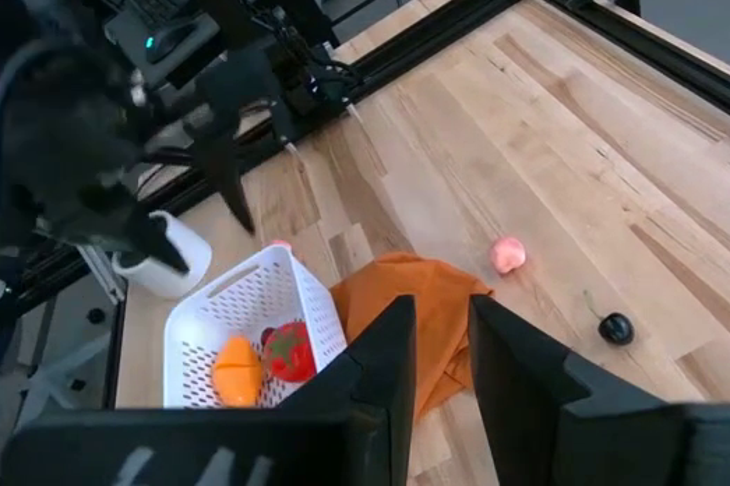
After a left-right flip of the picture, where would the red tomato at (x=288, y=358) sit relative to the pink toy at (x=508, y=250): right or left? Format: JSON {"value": "right"}
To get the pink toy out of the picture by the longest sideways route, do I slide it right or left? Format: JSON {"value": "left"}
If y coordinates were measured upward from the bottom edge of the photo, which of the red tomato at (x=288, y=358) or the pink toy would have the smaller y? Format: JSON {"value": "the red tomato"}
